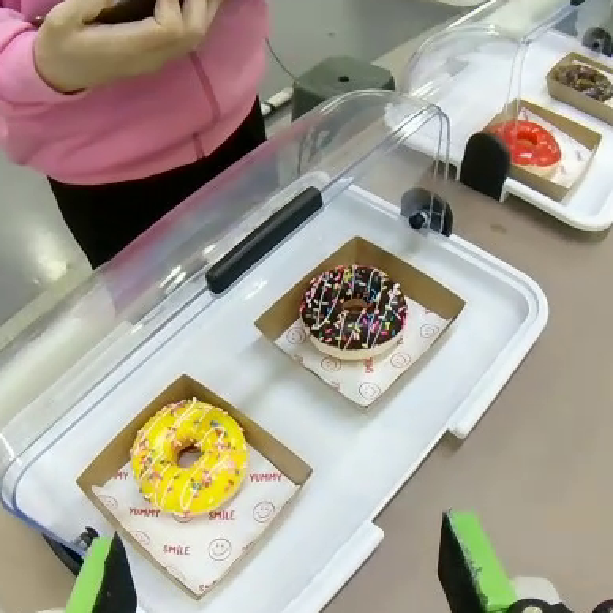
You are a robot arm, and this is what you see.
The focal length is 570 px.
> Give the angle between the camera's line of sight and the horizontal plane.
Around 52 deg.
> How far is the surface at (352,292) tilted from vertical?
Around 87 deg.
